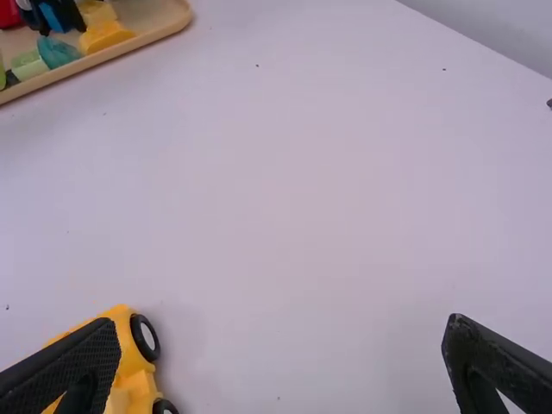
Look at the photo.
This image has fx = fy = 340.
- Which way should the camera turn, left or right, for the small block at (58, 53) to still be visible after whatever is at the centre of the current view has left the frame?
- left
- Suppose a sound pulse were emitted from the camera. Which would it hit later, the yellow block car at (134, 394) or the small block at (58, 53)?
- the small block
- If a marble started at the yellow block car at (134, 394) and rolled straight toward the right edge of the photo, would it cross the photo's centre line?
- yes
